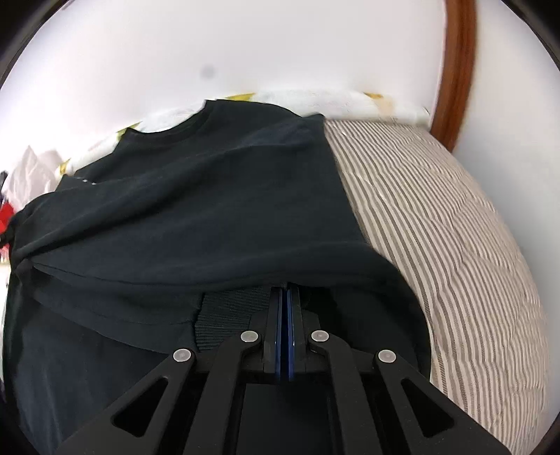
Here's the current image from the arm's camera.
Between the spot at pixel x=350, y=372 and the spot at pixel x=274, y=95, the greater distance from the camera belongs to the spot at pixel x=274, y=95.
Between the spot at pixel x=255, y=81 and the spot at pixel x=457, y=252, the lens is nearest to the spot at pixel x=457, y=252.
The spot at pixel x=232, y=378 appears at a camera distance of 5.2 centimeters.
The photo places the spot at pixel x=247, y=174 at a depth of 18.8 centimeters.
